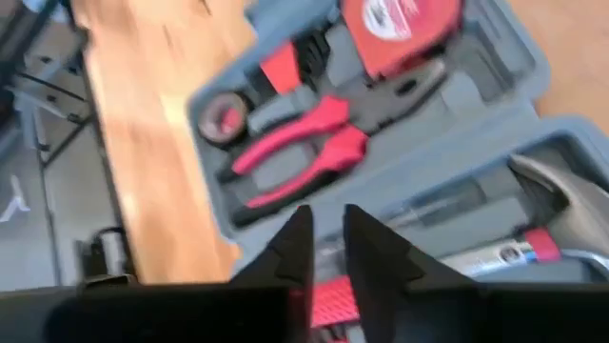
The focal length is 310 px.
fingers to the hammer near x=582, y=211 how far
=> about 0.104 m
